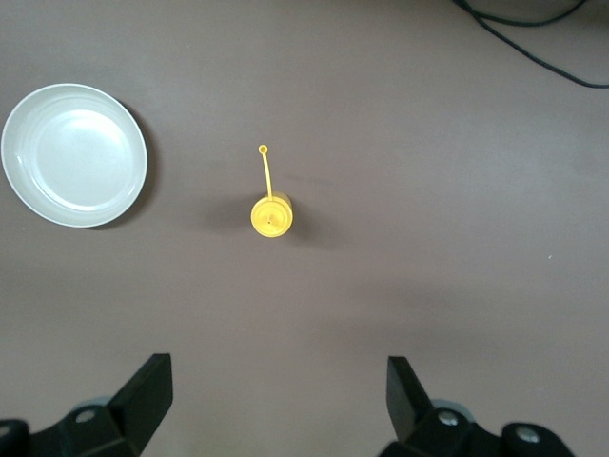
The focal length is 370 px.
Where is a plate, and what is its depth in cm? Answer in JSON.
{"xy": [74, 159], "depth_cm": 53.3}
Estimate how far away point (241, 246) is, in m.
0.57
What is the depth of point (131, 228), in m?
0.56
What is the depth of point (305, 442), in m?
0.62
